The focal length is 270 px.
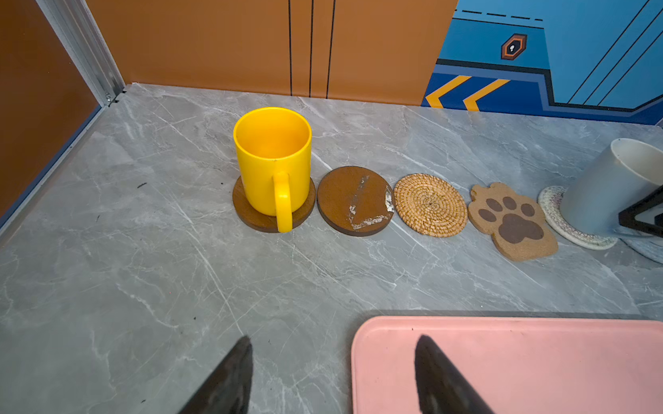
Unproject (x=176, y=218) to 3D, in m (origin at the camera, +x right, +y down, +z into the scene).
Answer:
(-0.193, 0.014, 0.339)

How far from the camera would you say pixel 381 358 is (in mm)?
266

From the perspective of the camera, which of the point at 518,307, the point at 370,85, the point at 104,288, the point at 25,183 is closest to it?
the point at 104,288

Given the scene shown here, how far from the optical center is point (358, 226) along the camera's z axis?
34.2cm

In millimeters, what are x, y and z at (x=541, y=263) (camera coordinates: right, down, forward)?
(273, 68, 349)

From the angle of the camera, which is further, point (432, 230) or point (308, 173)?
point (432, 230)

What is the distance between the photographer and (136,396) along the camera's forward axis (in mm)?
236

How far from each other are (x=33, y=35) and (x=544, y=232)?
770 millimetres

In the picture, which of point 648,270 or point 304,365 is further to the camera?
point 648,270

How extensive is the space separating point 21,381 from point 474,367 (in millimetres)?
404

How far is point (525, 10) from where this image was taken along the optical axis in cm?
44.3

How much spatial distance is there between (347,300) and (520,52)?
0.539 meters

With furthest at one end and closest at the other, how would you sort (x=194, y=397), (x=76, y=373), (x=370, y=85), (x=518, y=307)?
1. (x=370, y=85)
2. (x=518, y=307)
3. (x=76, y=373)
4. (x=194, y=397)

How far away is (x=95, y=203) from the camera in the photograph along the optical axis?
1.117ft

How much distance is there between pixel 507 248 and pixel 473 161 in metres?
0.164

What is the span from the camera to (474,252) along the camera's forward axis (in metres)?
0.348

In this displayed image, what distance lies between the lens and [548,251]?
353mm

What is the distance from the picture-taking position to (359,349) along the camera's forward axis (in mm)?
267

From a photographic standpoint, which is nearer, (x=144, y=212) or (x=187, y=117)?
(x=144, y=212)

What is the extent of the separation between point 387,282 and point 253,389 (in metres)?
0.166

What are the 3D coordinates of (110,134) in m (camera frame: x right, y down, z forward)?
(-0.337, -0.103, 0.412)

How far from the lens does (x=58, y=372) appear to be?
0.788 ft

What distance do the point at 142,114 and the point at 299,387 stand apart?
1.497 feet
